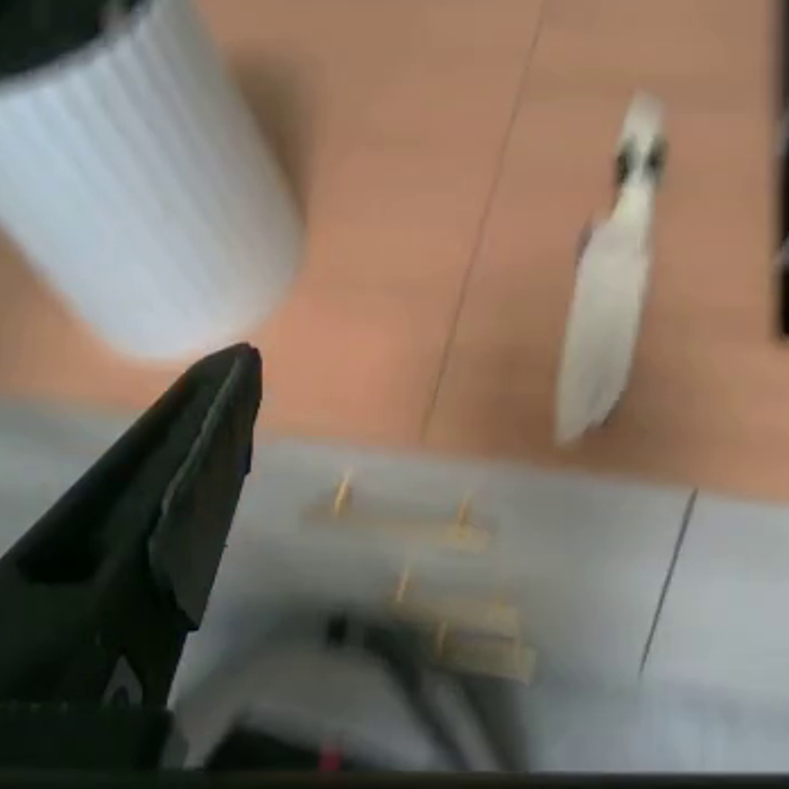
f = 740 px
Operator: Estimate, in the real 3D scene, the distance from the holder to the knife.
[A] 46.5 cm
[B] 27.4 cm
[C] 134.0 cm
[D] 79.0 cm
Robot: [B]
Operator: How wide do my fingers need to spread to hold the knife?
[A] 4.2 cm
[B] 7.1 cm
Robot: [A]
Operator: What's the depth of the knife in this frame?
[A] 63.9 cm
[B] 43.6 cm
Robot: [B]
